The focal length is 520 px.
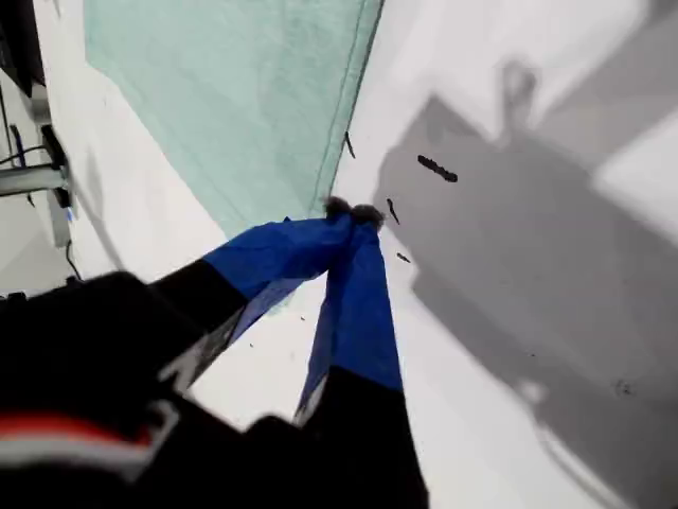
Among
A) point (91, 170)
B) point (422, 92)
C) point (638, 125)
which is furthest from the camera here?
point (91, 170)

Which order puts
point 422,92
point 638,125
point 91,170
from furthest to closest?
point 91,170 > point 422,92 > point 638,125

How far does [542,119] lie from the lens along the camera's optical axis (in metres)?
0.12

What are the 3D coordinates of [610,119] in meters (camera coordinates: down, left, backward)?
(-0.028, -0.057, -0.109)

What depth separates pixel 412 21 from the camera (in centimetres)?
14.2

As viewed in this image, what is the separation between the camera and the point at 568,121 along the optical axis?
11.6 cm

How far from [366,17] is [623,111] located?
8.2 centimetres

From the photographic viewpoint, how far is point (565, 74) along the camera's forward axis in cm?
11.3

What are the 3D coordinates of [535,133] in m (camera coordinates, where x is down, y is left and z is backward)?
(-0.029, -0.047, -0.123)

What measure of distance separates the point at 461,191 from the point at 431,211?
1.4 cm

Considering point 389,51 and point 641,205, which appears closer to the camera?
point 641,205

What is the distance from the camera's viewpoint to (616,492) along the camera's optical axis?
0.13m

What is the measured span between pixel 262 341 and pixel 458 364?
14.1 centimetres

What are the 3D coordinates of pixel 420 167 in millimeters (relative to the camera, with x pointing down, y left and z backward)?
(-26, -25, -155)

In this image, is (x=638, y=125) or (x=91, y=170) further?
(x=91, y=170)

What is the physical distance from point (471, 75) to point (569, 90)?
1.03 inches

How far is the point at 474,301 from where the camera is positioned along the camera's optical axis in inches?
6.01

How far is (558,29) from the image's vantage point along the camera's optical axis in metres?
0.11

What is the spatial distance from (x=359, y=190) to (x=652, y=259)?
9.4 cm

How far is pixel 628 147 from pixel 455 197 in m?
0.05

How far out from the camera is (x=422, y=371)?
17.9cm

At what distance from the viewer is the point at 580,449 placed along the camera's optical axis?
0.451 feet
